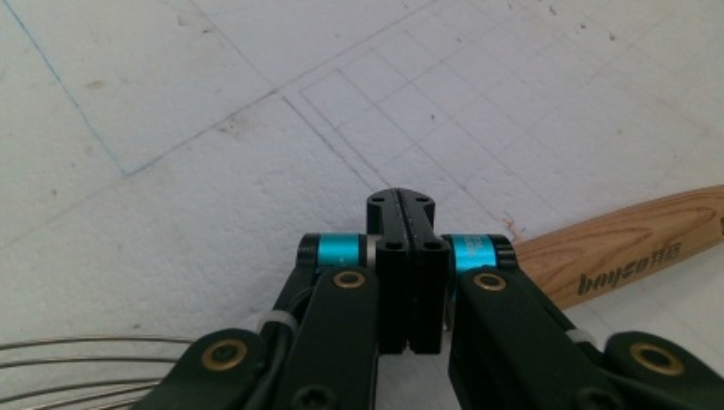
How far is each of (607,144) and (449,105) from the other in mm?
64

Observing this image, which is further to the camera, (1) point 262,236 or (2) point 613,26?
(2) point 613,26

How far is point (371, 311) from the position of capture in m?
0.061

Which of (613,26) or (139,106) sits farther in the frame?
(613,26)

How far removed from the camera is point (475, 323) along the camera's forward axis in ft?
0.208

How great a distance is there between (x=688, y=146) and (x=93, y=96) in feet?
0.772

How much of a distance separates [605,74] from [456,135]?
0.262 ft

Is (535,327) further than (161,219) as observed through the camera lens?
No

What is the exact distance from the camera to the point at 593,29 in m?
0.175

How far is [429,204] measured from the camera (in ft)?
0.313

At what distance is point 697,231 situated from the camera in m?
0.100

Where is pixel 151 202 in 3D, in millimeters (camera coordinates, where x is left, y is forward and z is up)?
(71, 124, 1)

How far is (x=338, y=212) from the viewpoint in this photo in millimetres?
126

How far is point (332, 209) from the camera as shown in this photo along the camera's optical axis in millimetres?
126

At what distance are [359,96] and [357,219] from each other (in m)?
0.054

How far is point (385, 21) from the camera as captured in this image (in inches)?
6.67

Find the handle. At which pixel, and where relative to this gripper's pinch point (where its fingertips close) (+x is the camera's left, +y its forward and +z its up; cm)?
[630, 248], offset (-5.9, -2.0, -0.4)

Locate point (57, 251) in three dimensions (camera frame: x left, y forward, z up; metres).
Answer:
(0.095, 0.115, -0.015)
